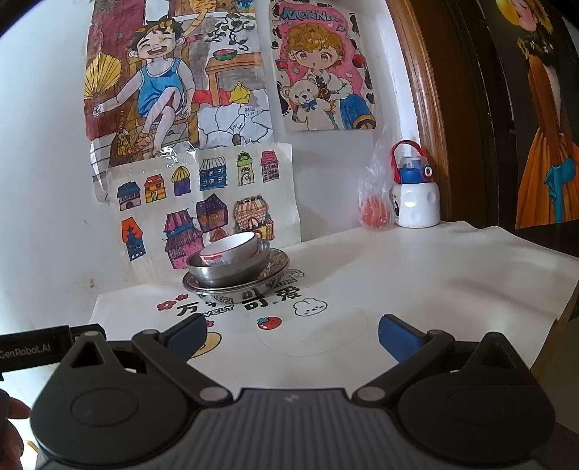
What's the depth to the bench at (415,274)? The estimated depth of the bench at (415,274) from the camera is 35.2 cm.
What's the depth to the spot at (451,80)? The estimated depth of the spot at (451,80) from the camera is 50.6 cm.
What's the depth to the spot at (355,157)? The estimated depth of the spot at (355,157) from the camera is 60.5 cm.
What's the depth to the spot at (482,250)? The estimated depth of the spot at (482,250) from the camera is 37.5 cm.
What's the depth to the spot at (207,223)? The estimated depth of the spot at (207,223) from the camera is 50.1 cm.
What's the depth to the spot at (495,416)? The estimated depth of the spot at (495,416) from the camera is 3.7 cm.
